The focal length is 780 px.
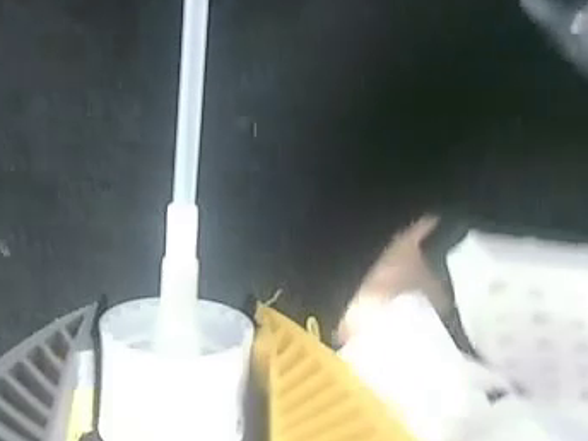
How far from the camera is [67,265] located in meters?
0.194

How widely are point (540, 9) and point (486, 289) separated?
0.223 feet

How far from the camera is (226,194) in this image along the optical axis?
0.629 ft

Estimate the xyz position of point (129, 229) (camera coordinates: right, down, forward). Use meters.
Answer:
(-0.041, 0.002, 0.192)

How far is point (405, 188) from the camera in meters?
0.201

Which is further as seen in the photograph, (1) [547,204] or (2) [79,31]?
(1) [547,204]

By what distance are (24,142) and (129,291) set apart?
0.048 metres

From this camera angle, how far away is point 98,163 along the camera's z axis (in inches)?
7.18

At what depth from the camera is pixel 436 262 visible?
21.2cm

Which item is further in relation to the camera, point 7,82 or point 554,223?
point 554,223

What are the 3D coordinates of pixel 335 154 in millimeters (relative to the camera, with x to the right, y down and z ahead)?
(10, -16, 193)

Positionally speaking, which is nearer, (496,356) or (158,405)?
(158,405)

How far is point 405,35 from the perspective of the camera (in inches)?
7.16

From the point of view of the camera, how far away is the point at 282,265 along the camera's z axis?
0.672 ft

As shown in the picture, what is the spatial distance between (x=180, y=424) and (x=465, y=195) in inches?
4.50

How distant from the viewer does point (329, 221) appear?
0.201m

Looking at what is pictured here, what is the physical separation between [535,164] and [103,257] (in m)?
0.111

